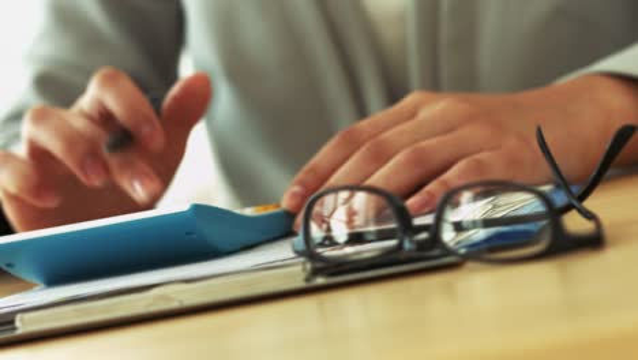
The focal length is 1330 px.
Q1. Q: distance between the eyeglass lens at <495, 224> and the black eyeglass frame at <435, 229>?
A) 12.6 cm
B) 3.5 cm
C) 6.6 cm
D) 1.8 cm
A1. B

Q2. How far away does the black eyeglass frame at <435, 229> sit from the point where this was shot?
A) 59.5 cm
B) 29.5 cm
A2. A

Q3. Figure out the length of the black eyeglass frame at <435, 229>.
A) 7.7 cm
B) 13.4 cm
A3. B

